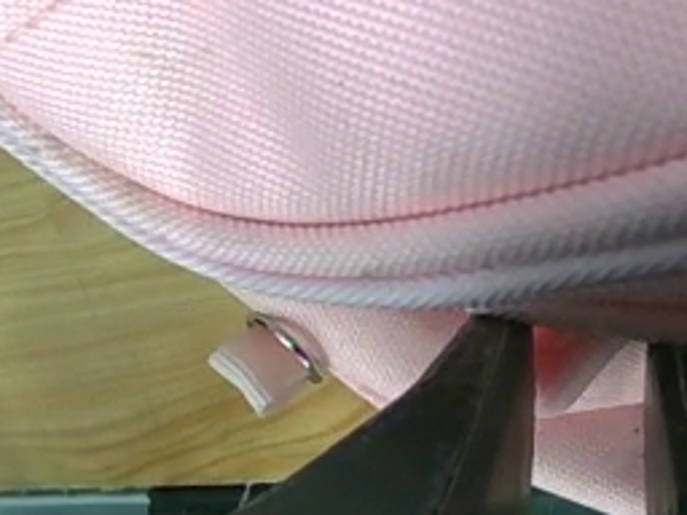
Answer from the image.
[request] Of the two, the point at (52, 299) and the point at (350, 116), which one is farther back? Format: JSON
[reply] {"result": "point at (52, 299)"}
[request] Identify the one closer to the camera: the point at (38, 68) or the point at (546, 406). Format: JSON
[reply] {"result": "point at (38, 68)"}
[request] From the camera's point of view, is the point at (570, 14) or the point at (87, 84) farther away? Format: JSON
[reply] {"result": "point at (87, 84)"}
[request] Find the depth of the point at (374, 49). Answer in inches. A rough figure will do. Format: JSON
[reply] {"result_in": 4}
